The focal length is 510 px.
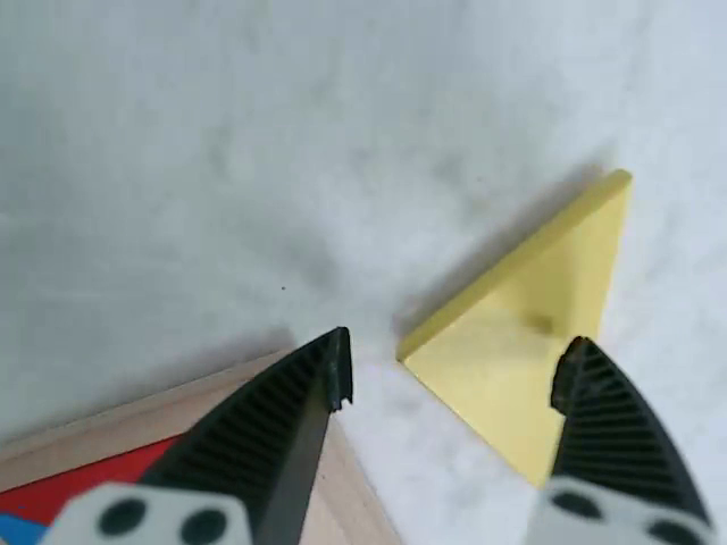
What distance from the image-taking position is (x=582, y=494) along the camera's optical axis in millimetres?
77

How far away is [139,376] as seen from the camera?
0.489 ft

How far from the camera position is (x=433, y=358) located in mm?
143

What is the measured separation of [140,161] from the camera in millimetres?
123

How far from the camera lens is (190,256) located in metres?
0.133

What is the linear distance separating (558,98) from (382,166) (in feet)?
0.139

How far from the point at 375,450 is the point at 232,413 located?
7.6cm

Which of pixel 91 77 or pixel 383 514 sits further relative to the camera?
pixel 383 514

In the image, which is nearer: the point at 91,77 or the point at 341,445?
the point at 91,77

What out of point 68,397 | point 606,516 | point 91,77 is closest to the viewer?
point 606,516

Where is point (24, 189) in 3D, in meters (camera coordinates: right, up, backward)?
(-0.086, 0.020, -0.125)

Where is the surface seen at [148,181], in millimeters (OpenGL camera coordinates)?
(-55, 22, -124)

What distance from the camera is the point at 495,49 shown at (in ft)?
0.366

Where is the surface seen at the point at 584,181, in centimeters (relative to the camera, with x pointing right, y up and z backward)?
(5.0, 2.2, -12.5)

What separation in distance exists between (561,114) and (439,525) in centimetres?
13.6

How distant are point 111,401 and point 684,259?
165 mm

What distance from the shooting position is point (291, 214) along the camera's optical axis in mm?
128

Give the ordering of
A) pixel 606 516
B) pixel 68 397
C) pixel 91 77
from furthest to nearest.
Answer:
1. pixel 68 397
2. pixel 91 77
3. pixel 606 516

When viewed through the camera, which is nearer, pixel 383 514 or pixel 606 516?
pixel 606 516

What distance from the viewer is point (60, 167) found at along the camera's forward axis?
12.3 cm

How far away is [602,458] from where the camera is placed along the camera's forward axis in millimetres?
85

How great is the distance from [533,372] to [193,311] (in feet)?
0.317

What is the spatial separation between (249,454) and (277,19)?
8.8 centimetres
